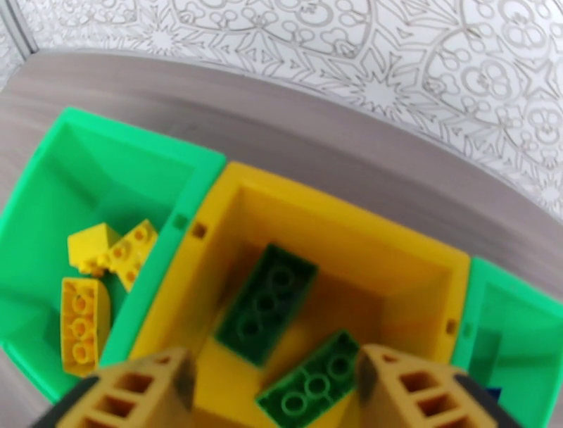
1. Find the depth of the green brick at (310,384).
It's about 13.6 cm away.
2. Find the distance between pixel (497,211) and the camera.
I'd say 21.4 cm.
3. Any idea how far the yellow bin at (337,203) is from the green bin at (141,137)?
Looks like 9.8 cm.
4. Tell me: pixel (323,347) or the yellow bin at (337,203), which is nearer the camera?
The yellow bin at (337,203) is closest.
5. Is pixel (464,373) more in the foreground than the green bin at (141,137)? (Y/N)
Y
6. Can you measure pixel (464,373) to the green brick at (310,384)?
Around 9.4 cm, point to point.
7. Depth ordering question: pixel (143,311) in front of pixel (370,77) relative to the camera? (Y/N)
Y
8. How far is pixel (492,355) from me, looking through this camera?
It's about 16.1 cm away.
